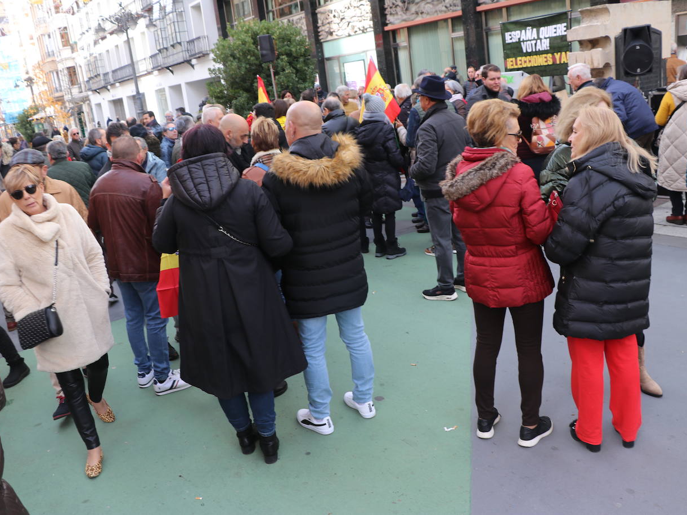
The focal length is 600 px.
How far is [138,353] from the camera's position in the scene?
14.9 ft

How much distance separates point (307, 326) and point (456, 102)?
563cm

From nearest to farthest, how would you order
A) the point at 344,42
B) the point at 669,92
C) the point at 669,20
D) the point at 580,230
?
the point at 580,230 < the point at 669,92 < the point at 669,20 < the point at 344,42

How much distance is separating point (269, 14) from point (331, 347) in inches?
914

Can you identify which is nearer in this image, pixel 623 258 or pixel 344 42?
pixel 623 258

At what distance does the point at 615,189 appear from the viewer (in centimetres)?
284

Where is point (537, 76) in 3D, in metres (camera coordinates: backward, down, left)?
(-5.19, -1.58, -1.69)

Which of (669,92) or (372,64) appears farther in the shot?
(372,64)

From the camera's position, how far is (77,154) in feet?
33.5

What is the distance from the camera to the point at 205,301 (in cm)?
315

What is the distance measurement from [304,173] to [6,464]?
107 inches

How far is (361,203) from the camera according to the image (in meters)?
3.59

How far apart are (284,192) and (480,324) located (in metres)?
1.33

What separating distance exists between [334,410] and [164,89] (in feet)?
126

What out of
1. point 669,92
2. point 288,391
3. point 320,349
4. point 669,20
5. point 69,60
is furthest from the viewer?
point 69,60

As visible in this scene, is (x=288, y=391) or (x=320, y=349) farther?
(x=288, y=391)

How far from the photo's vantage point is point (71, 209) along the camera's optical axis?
12.0 feet

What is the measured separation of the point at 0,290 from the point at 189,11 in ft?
103

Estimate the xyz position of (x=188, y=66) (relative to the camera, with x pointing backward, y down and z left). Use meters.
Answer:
(-33.77, -10.79, 8.78)

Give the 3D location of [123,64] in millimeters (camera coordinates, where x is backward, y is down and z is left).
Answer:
(-45150, -14592, 16614)

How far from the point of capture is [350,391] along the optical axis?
4.25 metres

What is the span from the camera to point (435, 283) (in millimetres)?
6171

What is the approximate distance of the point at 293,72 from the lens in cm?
1874
